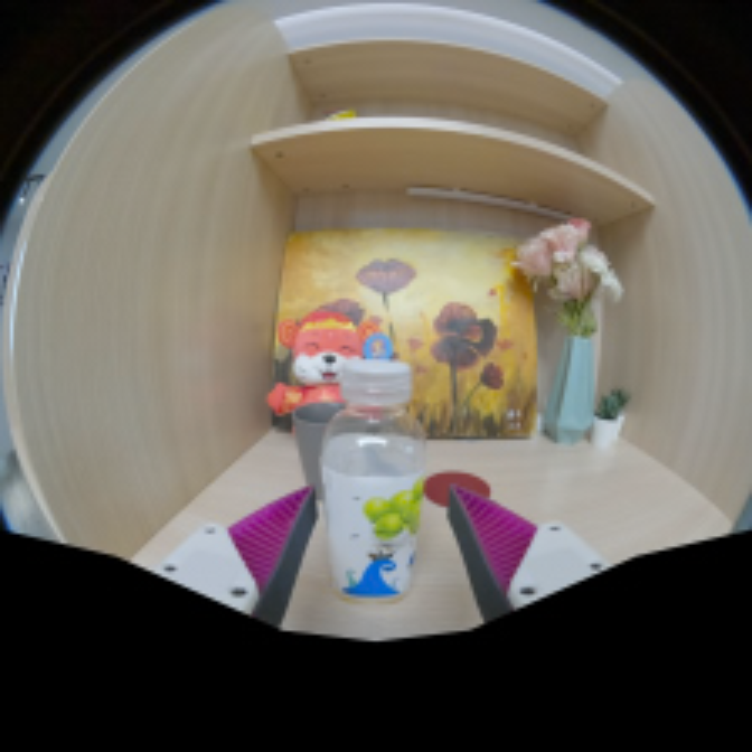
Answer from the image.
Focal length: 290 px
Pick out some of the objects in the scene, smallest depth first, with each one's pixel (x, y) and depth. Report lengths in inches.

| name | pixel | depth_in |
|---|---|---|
| clear plastic bottle | [374, 454] | 6.1 |
| red round coaster | [438, 488] | 13.8 |
| gray cup | [310, 421] | 14.0 |
| pink and white flowers | [558, 260] | 14.4 |
| small potted plant | [609, 411] | 16.6 |
| red tiger figurine | [320, 344] | 16.9 |
| light blue vase | [569, 414] | 17.6 |
| poppy flower painting | [454, 307] | 20.3 |

